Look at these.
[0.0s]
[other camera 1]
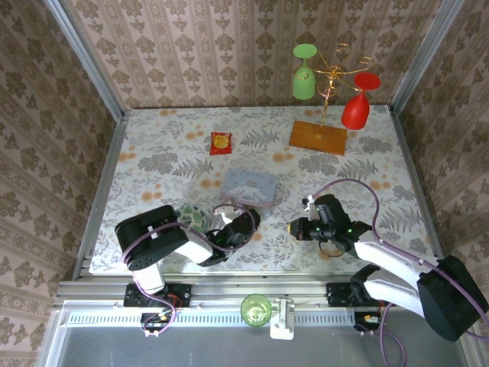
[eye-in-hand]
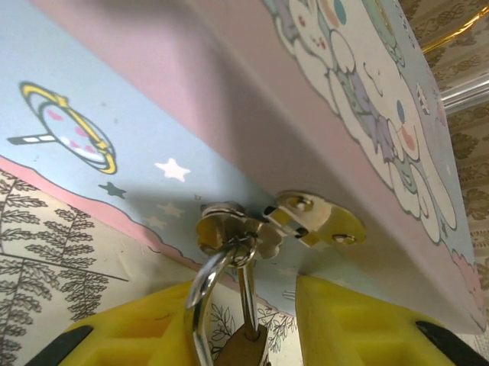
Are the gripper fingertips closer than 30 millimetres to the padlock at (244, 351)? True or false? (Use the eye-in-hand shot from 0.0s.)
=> True.
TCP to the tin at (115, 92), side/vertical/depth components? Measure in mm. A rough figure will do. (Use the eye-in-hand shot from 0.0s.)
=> Left: 22 millimetres, up: 65 millimetres, back: 23 millimetres.
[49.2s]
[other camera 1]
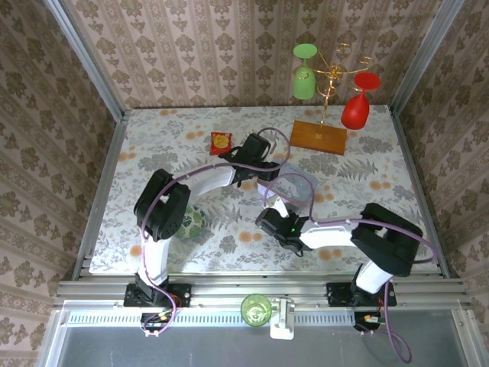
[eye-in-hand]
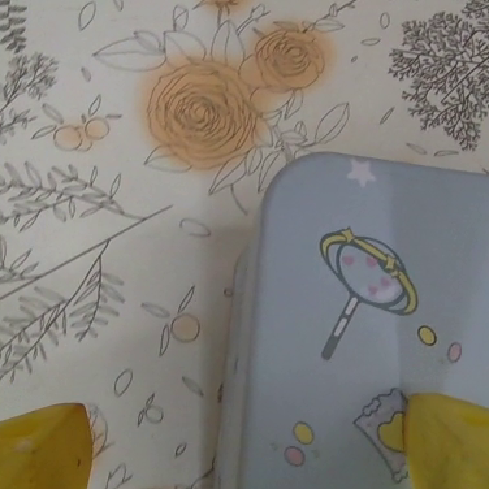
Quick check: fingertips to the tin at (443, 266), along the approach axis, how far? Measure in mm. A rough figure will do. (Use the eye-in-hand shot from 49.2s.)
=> 22 millimetres.
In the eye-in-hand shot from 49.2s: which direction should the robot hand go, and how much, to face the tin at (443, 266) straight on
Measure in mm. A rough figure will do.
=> Right: 40 millimetres, up: 22 millimetres.
